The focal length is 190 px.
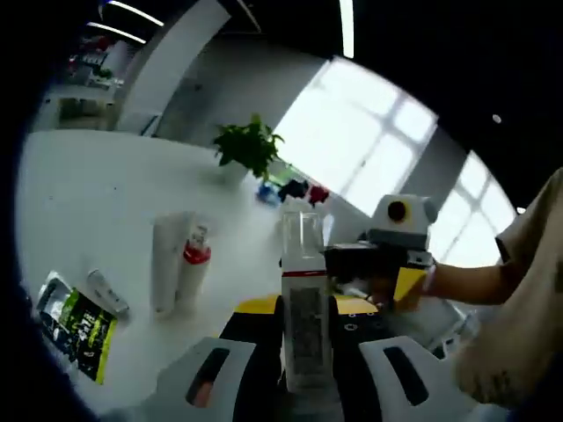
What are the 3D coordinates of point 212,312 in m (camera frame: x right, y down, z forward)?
(-0.155, 0.171, 0.274)

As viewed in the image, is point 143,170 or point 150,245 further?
point 143,170

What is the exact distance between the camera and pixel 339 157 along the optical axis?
6.981 feet

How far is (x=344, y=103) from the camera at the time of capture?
2001 millimetres

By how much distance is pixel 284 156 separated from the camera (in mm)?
2252

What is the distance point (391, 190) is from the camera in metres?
2.045

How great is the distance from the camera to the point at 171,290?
19.2 centimetres

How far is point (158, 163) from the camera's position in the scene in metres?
0.599

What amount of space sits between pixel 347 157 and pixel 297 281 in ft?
7.247

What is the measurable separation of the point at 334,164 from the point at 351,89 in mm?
1085

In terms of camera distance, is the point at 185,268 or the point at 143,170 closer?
the point at 185,268

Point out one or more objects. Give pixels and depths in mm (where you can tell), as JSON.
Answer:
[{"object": "white tube", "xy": [166, 259], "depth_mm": 160}, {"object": "white table", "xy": [97, 185]}, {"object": "bottle", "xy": [304, 299], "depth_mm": 102}, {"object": "green packet", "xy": [79, 330]}]

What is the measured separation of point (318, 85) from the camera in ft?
6.618

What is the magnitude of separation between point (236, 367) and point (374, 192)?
2.273 m

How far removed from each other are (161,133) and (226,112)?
140.4 cm

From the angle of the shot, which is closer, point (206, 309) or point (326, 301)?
point (326, 301)

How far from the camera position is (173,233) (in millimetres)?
159

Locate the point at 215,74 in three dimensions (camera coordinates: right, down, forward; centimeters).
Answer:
(-133.0, -223.5, 206.6)
